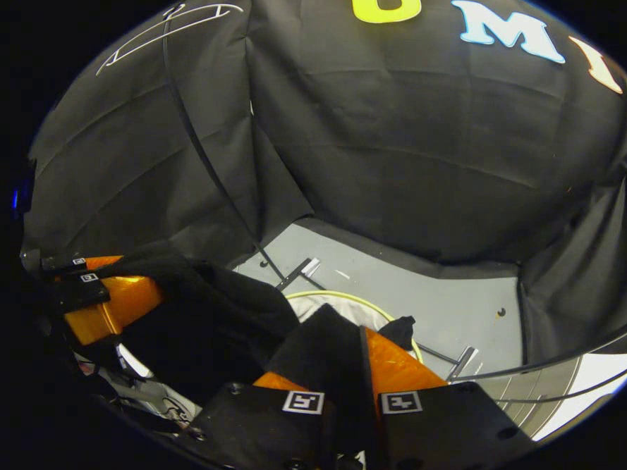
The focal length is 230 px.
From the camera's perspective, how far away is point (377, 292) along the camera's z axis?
2.771 feet

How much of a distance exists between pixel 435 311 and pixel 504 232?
45.0 cm

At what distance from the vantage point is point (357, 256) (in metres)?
0.997

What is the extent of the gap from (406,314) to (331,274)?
0.367 metres

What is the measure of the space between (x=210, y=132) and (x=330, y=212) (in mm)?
707

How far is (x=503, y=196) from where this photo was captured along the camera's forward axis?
556 millimetres

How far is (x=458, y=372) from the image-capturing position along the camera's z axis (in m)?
0.503

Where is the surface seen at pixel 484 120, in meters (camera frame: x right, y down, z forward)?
(0.487, -0.397, 0.444)

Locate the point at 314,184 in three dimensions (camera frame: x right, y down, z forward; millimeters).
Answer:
(-1, -260, 1002)

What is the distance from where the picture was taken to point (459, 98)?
1.462 ft

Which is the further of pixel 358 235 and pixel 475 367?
pixel 358 235

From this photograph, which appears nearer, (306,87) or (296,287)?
(306,87)

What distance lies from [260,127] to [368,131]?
1.687 feet

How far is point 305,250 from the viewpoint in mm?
1082

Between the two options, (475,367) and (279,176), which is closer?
(475,367)

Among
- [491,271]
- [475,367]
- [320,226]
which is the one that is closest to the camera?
[475,367]

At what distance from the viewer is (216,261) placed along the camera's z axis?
1084 mm

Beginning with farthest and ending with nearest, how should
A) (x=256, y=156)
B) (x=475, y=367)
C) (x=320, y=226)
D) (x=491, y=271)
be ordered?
(x=320, y=226)
(x=256, y=156)
(x=491, y=271)
(x=475, y=367)

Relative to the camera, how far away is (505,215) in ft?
1.950

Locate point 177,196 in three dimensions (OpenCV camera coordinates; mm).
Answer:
(-596, -181, 836)

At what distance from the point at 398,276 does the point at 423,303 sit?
173 millimetres

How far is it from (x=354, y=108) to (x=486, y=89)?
1.482ft

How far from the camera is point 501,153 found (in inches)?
18.51
